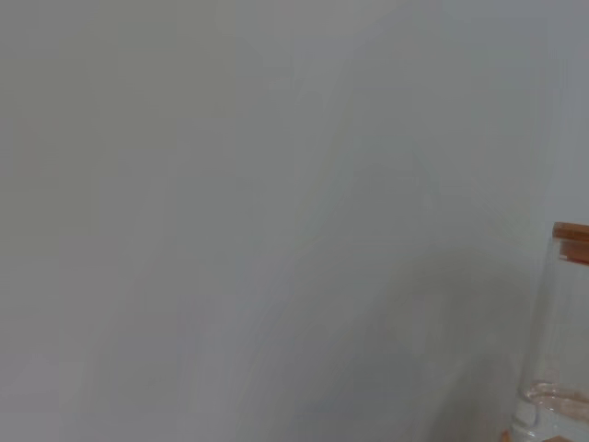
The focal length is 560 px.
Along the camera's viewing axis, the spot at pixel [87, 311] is 0.46 m out.
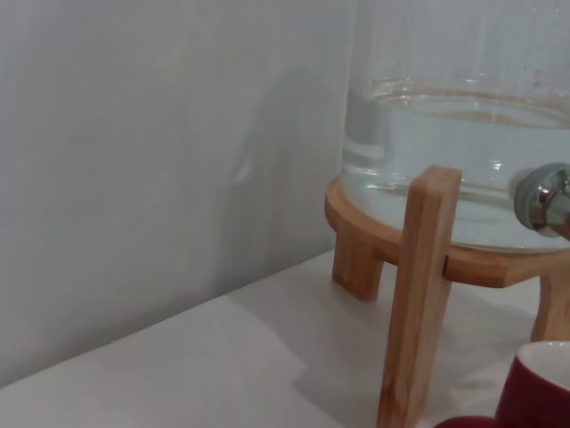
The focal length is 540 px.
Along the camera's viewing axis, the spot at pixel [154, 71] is 0.31 m out.
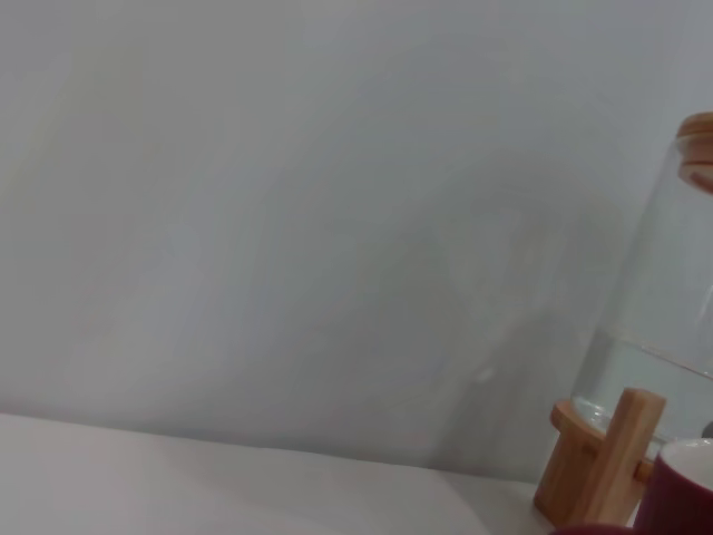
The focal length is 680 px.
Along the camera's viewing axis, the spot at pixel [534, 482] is 0.63 m out.
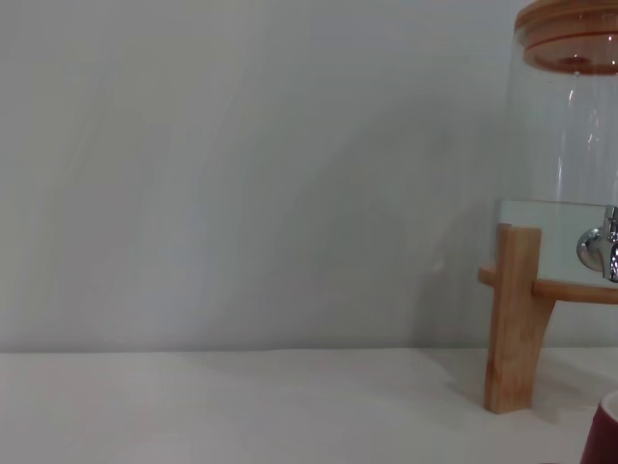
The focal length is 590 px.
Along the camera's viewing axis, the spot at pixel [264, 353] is 0.55 m out.
